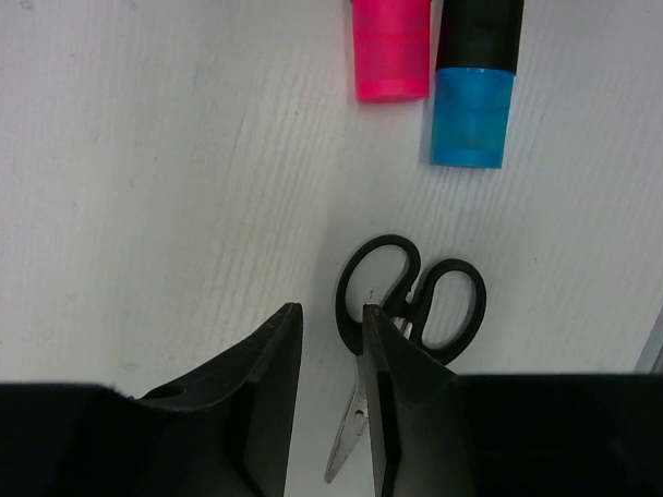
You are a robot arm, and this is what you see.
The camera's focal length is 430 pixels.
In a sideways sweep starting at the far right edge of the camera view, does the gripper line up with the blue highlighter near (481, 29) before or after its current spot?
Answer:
before
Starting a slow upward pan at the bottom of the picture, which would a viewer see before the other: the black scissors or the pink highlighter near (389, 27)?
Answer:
the black scissors
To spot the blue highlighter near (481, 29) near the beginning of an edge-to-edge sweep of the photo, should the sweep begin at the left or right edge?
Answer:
right
